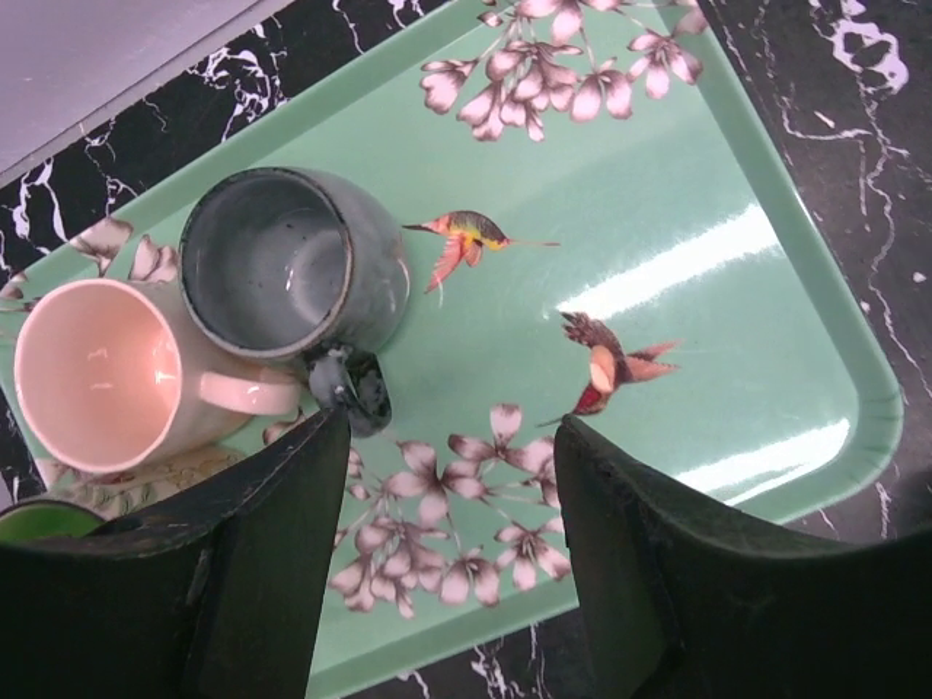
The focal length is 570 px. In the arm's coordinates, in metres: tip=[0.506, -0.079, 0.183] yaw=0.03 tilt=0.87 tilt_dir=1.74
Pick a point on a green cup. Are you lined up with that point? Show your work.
Green cup: pixel (26, 520)
Going straight down, the gripper lands at: (501, 385)
Error right in the image ~ -0.190 m
Error up in the image ~ -0.053 m
Image right, in the arm's axes = (cos(yaw), sin(yaw)) = (cos(0.03), sin(0.03)) = (1.000, 0.030)
Image up, in the arm's axes = (-sin(yaw), cos(yaw)) = (-0.030, 1.000)
Move = error right * image right + error up * image up = -0.190 * (1.000, 0.030) + (-0.053) * (-0.030, 1.000) = (-0.188, -0.059) m
Goal = tip + move = (0.506, -0.079) + (-0.188, -0.059) = (0.318, -0.138) m
Distance to move = sqrt((-0.188)**2 + (-0.059)**2) = 0.197 m
Lined up (within 0.02 m)? 0.197 >= 0.02, so no
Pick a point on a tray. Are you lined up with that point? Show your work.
Tray: pixel (690, 258)
Going straight down, the gripper lands at: (501, 385)
Error right in the image ~ 0.096 m
Error up in the image ~ 0.066 m
Image right, in the arm's axes = (cos(yaw), sin(yaw)) = (cos(0.03), sin(0.03)) = (1.000, 0.030)
Image up, in the arm's axes = (-sin(yaw), cos(yaw)) = (-0.030, 1.000)
Move = error right * image right + error up * image up = 0.096 * (1.000, 0.030) + 0.066 * (-0.030, 1.000) = (0.094, 0.069) m
Goal = tip + move = (0.506, -0.079) + (0.094, 0.069) = (0.600, -0.010) m
Distance to move = sqrt(0.094**2 + 0.069**2) = 0.117 m
Lined up (within 0.02 m)? 0.117 >= 0.02, so no
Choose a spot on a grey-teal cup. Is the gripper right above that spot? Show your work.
Grey-teal cup: pixel (296, 270)
Going straight down, the gripper lands at: (501, 385)
Error right in the image ~ -0.114 m
Error up in the image ~ 0.062 m
Image right, in the arm's axes = (cos(yaw), sin(yaw)) = (cos(0.03), sin(0.03)) = (1.000, 0.030)
Image up, in the arm's axes = (-sin(yaw), cos(yaw)) = (-0.030, 1.000)
Move = error right * image right + error up * image up = -0.114 * (1.000, 0.030) + 0.062 * (-0.030, 1.000) = (-0.116, 0.059) m
Goal = tip + move = (0.506, -0.079) + (-0.116, 0.059) = (0.390, -0.020) m
Distance to move = sqrt((-0.116)**2 + 0.059**2) = 0.130 m
Lined up (within 0.02 m)? 0.130 >= 0.02, so no
